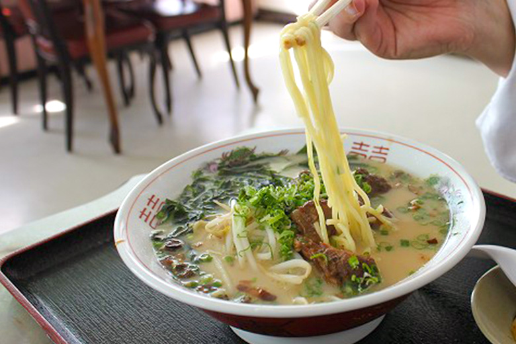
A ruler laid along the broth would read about 17.2 cm.
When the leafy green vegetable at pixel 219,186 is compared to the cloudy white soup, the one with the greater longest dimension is the cloudy white soup.
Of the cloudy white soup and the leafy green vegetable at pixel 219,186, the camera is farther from the leafy green vegetable.
